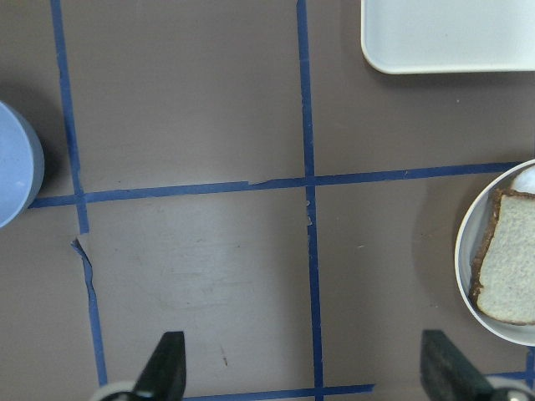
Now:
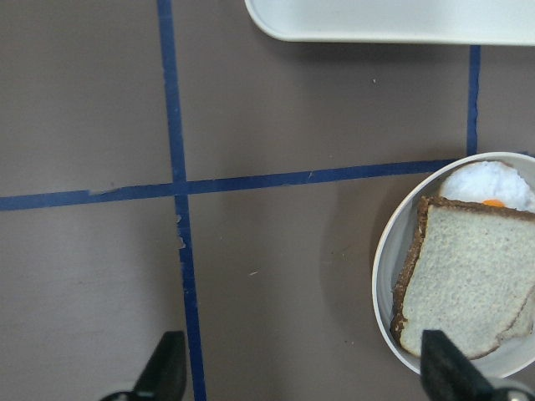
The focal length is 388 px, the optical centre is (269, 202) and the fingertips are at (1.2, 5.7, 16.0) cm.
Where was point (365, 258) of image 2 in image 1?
[449, 238]
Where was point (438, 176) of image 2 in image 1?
[510, 174]
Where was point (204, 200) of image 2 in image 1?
[326, 190]
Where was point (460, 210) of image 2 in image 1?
[527, 199]
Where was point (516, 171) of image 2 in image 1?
out of view
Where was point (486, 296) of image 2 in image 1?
out of view
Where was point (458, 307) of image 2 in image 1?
[526, 278]
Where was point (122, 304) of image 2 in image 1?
[265, 264]
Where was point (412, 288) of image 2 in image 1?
[487, 261]
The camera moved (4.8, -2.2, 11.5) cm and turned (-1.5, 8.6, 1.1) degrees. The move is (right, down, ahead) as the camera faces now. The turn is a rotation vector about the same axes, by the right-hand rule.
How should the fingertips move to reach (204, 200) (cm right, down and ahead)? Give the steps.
Same point in image 1: (326, 190)
Lens distortion: small
Without the rotation = (326, 190) rotated by (1.5, -8.6, -1.1) degrees = (267, 179)
Shift in x = 267 − 204 = 63 px
Pixels from centre = 267 − 269 = -2 px
Depth = (focal length × move right − pixels from centre × move ahead) / shift = (388 × 4.8 − (-2) × 11.5) / 63 = (1862.4 − (-23)) / 63 = 1885.4 / 63 = 29.9 cm
Right of the camera = (x − centre x) × depth / focal length = (204 − 269) × 29.9 / 388 = -5.0 cm
Down from the camera = (y − centre y) × depth / focal length = (200 − 202) × 29.9 / 388 = -0.2 cm
From the fingertips = (right, down, depth) − fingertips = (-5.0, -0.2, 29.9) − (1.2, 5.7, 16.0) = (-6.2, -5.9, 13.9) cm
Between the fingers? no
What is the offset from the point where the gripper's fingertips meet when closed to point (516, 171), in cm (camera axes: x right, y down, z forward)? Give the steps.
Same point in image 1: out of view, so can't triangulate
Estimated depth ≈ 31.1 cm
Right of the camera = (x − centre x) × depth / focal length = (516 − 269) × 31.1 / 388 = 19.8 cm
Down from the camera = (y − centre y) × depth / focal length = (171 − 202) × 31.1 / 388 = -2.5 cm
From the fingertips = (right, down, depth) − fingertips = (19.8, -2.5, 31.1) − (1.2, 5.7, 16.0) = (18.6, -8.2, 15.1) cm
Between the fingers? no
